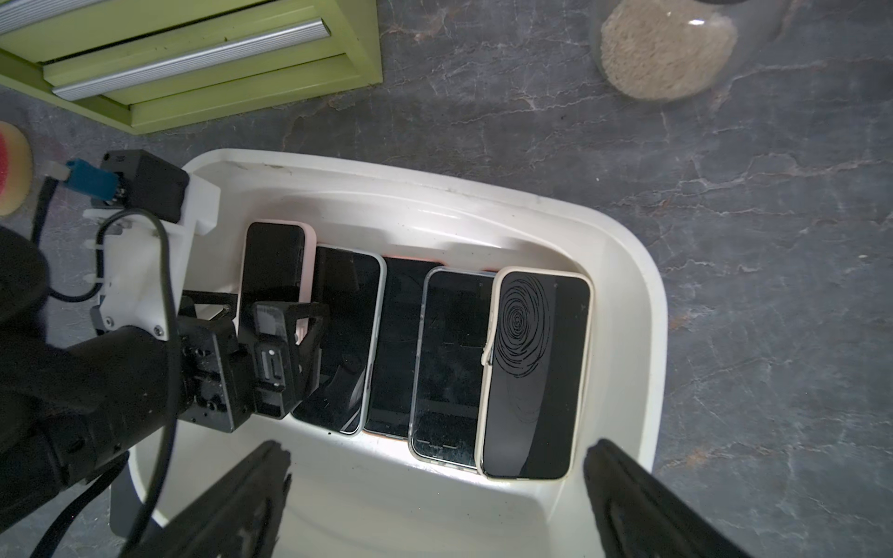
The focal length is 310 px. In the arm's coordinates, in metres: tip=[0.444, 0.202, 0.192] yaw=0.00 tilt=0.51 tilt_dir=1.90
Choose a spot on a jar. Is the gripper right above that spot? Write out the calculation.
Jar: at (668, 47)
Where the gripper would land: (474, 351)
Gap right in the image ≈ 0.138 m
Gap up in the image ≈ 0.206 m
Image right, in the arm's axes = (cos(yaw), sin(yaw)) = (cos(0.00), sin(0.00)) = (1.000, 0.000)
Image up, in the arm's axes = (-sin(yaw), cos(yaw)) = (0.000, 1.000)
Move = gap right × image right + gap up × image up = 0.138 × (1.000, 0.000) + 0.206 × (0.000, 1.000) = (0.138, 0.206) m
New position = tip + move = (0.444, 0.202) + (0.138, 0.206) = (0.582, 0.408) m
Length of the move = √(0.138² + 0.206²) = 0.248 m
Lined up (within 0.02 m)? 0.248 ≥ 0.02, so no
